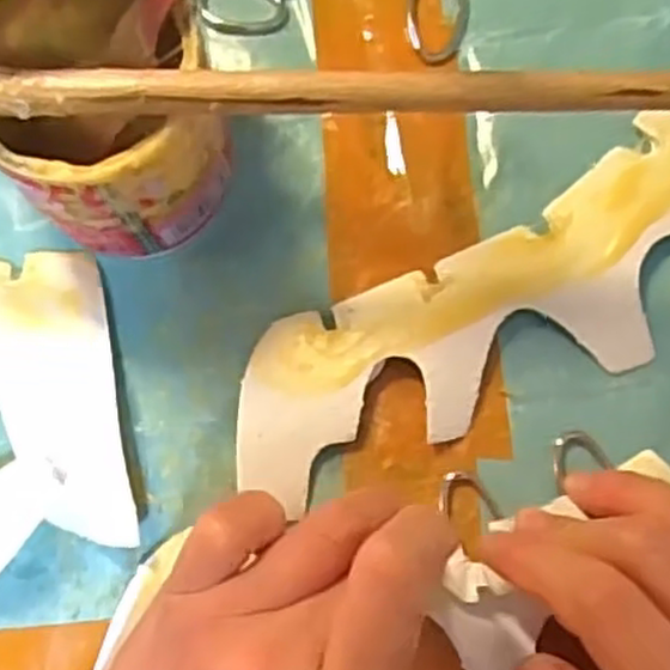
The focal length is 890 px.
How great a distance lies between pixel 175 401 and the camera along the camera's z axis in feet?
0.931

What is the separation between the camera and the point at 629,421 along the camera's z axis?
0.284 meters

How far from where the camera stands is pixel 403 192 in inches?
11.61

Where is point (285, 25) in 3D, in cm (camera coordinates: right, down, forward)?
(-1.7, -9.9, 30.5)

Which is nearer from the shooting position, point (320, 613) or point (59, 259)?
point (320, 613)

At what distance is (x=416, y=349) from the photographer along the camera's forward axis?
0.905ft

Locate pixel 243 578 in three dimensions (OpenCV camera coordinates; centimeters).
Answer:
(-2.3, 6.1, 21.6)

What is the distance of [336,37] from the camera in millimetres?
304

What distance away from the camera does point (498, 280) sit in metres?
0.283

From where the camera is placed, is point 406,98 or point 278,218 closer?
point 406,98

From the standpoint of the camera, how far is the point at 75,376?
0.268 metres

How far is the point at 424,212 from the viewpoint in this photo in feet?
0.965

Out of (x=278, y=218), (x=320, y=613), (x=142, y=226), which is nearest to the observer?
(x=320, y=613)

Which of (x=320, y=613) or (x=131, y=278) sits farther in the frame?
(x=131, y=278)

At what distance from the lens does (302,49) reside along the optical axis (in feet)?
0.992

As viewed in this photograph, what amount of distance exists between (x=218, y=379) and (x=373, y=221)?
2.80 inches

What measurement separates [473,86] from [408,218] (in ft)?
0.264

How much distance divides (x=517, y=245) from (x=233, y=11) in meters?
0.119

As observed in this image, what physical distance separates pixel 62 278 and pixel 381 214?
0.338 feet

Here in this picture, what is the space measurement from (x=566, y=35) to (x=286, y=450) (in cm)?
16.0

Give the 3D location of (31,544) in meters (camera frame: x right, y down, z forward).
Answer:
(-0.099, 0.068, 0.280)

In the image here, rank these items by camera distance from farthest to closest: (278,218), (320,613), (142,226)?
(278,218) → (142,226) → (320,613)

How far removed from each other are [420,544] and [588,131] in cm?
15.7
